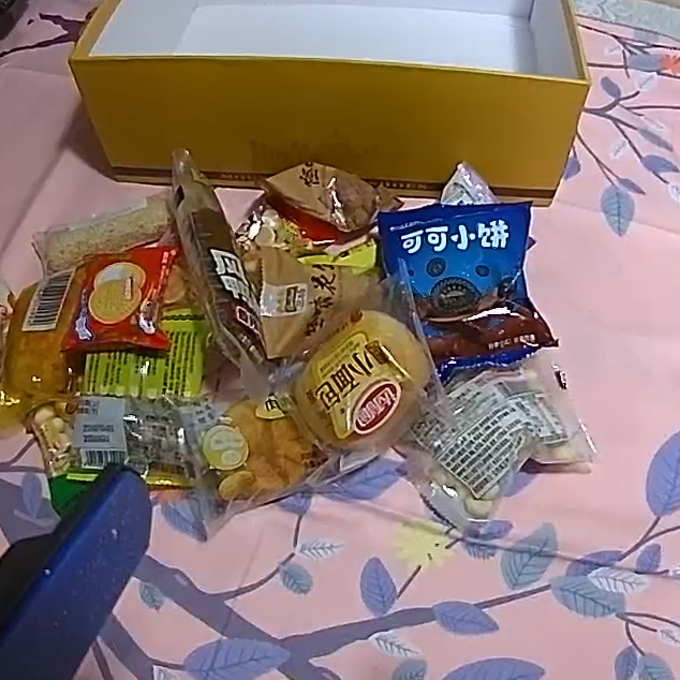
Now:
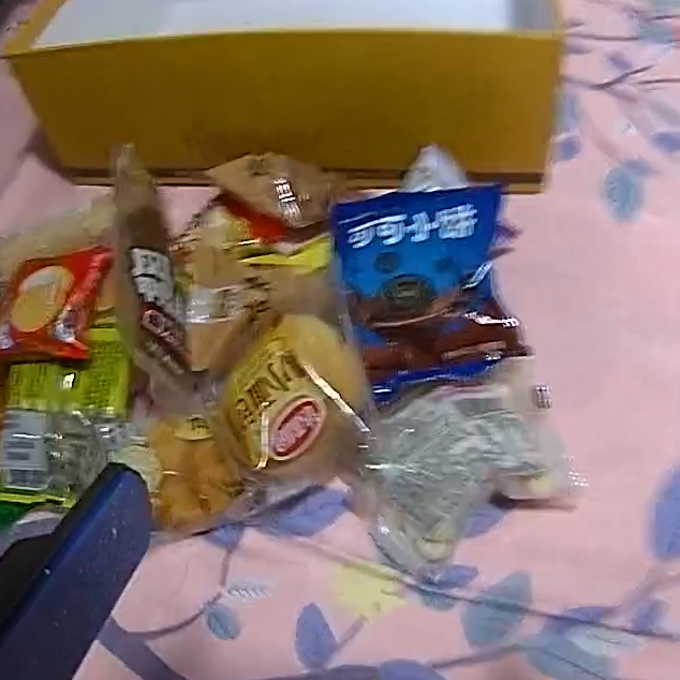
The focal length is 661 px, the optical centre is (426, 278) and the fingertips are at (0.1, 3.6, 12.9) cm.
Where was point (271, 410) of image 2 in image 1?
[355, 391]
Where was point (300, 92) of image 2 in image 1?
[354, 113]
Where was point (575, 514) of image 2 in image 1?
[590, 476]
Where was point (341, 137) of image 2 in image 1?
[384, 153]
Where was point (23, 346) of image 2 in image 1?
[103, 337]
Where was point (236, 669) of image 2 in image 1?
[310, 619]
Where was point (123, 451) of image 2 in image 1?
[212, 430]
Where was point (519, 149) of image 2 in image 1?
[539, 170]
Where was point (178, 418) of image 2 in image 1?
[256, 400]
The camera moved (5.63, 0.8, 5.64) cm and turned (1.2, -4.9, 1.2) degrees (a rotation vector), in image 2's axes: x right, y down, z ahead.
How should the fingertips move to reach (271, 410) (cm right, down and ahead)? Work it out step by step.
Match in image 1: (355, 391)
Lens distortion: small
With the camera's turn undone = (355, 391) rotated by (-1.2, 4.9, -1.2) degrees = (414, 406)
Parallax in x = 414 - 271 = 143 px
Pixels from centre = 414 - 426 = -12 px
Depth = (focal length * move right - pixels from centre * move ahead) / parallax = (661 * 5.63 - (-12) * 5.64) / 143 = (3721.43 - (-67.68)) / 143 = 3789.11 / 143 = 26.5 cm
Right of the camera ≈ -6.4 cm
Down from the camera ≈ 5.5 cm
Offset = (right, down, depth) - fingertips = (-6.4, 5.5, 26.5) - (0.1, 3.6, 12.9) = (-6.5, 1.9, 13.6) cm
Would closing now pinch that exact spot? no
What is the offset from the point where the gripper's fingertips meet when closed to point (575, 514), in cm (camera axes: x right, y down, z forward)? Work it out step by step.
Match in image 1: (590, 476)
Lens distortion: large, but it has little effect on this depth
With the camera's turn undone = (590, 476) rotated by (-1.2, 4.9, -1.2) degrees = (657, 492)
Parallax in x = 657 - 575 = 82 px
Pixels from centre = 657 - 426 = 231 px
Depth = (focal length * move right - pixels from centre * move ahead) / parallax = (661 * 5.63 - 231 * 5.64) / 82 = (3721.43 - 1302.84) / 82 = 2418.59 / 82 = 29.5 cm
Right of the camera ≈ 7.1 cm
Down from the camera ≈ 11.2 cm
Offset = (right, down, depth) - fingertips = (7.1, 11.2, 29.5) - (0.1, 3.6, 12.9) = (7.0, 7.6, 16.6) cm
Would closing now pinch that exact spot? no
